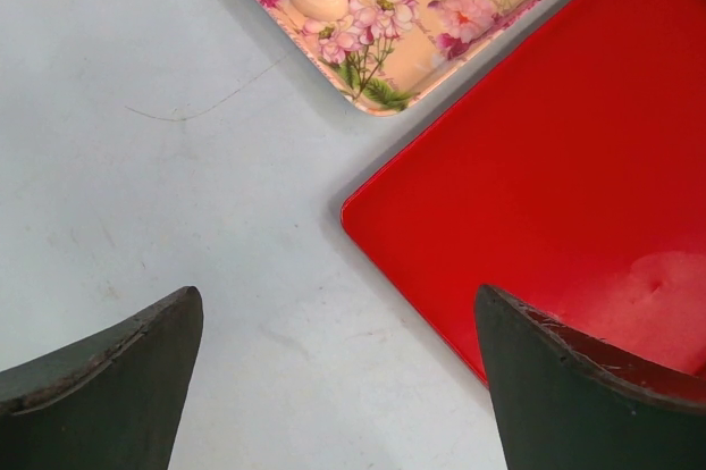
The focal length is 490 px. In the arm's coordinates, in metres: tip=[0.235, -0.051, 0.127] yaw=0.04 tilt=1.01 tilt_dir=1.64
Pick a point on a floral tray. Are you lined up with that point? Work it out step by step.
Floral tray: at (430, 8)
Going straight down, the gripper lands at: (350, 296)
Gap right in the image: about 0.048 m
Gap up in the image: about 0.166 m
Image right, in the arm's axes = (cos(yaw), sin(yaw)) = (cos(0.04), sin(0.04)) = (0.999, 0.040)
Image up, in the arm's axes = (-sin(yaw), cos(yaw)) = (-0.040, 0.999)
Move = gap right * image right + gap up * image up = 0.048 * (0.999, 0.040) + 0.166 * (-0.040, 0.999) = (0.041, 0.168) m
Goal = tip + move = (0.235, -0.051) + (0.041, 0.168) = (0.276, 0.117) m
Length of the move = sqrt(0.041^2 + 0.168^2) = 0.173 m
Lined up (within 0.02 m)? 0.173 >= 0.02, so no
